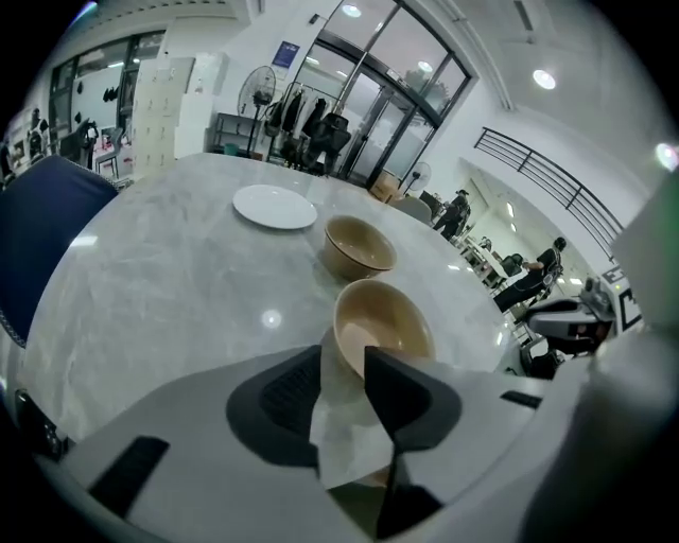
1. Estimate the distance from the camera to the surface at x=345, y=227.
about 10.1 in
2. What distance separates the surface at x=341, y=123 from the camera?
about 61.3 in
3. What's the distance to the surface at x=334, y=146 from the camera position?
about 71.1 in
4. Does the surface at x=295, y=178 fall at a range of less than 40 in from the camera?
yes
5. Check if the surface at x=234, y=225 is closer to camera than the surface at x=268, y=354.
no
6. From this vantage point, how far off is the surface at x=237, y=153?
about 73.9 in
